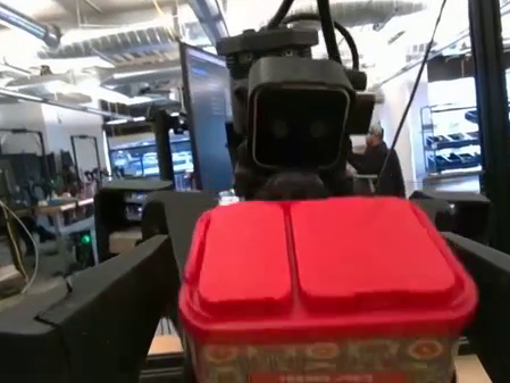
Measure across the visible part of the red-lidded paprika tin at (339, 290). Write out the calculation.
Actual size ≈ 6.2 cm
Edge pixels: (182, 290), (475, 290)
Apparent size = 475 - 182 = 293 px
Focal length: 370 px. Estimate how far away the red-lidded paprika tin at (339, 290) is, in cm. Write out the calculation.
Depth = focal length · actual size / apparent size = 370 · 6.2 / 293 = 7.8 cm
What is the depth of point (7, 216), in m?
3.914
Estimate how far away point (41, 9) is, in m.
4.288
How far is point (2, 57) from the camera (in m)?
4.591
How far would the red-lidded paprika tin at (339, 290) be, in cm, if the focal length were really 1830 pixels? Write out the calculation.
Depth = focal length · actual size / apparent size = 1830 · 6.2 / 293 = 38.7 cm
